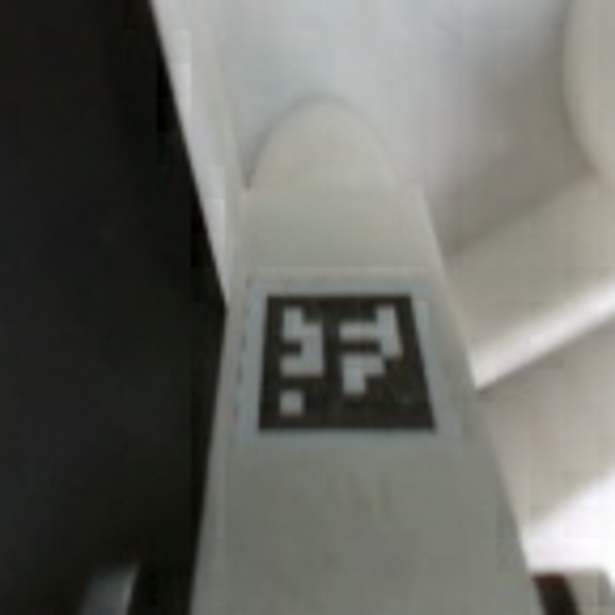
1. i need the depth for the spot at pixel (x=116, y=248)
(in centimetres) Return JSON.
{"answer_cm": 14.5}
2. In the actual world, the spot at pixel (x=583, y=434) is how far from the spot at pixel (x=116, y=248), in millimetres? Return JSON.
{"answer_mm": 101}
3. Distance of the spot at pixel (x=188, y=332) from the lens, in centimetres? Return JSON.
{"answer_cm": 15.1}
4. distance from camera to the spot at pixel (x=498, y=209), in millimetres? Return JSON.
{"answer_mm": 146}
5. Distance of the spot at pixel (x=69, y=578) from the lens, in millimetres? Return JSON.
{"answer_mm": 165}
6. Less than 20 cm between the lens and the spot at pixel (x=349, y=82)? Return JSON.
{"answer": true}
